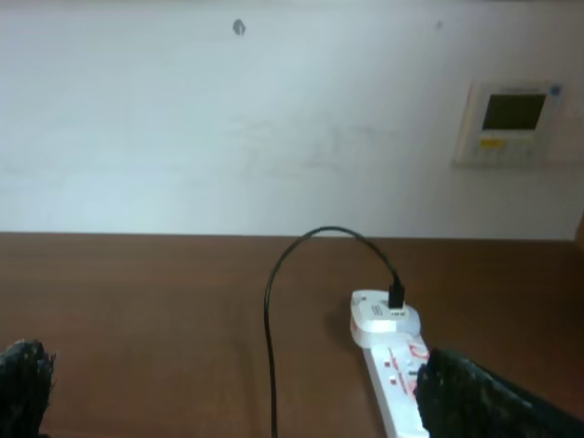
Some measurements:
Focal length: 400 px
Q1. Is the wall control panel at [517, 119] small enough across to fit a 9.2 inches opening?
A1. Yes

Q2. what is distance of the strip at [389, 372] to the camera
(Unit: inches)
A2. Approx. 15.5 inches

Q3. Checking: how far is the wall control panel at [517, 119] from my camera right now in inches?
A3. Approx. 23.4 inches

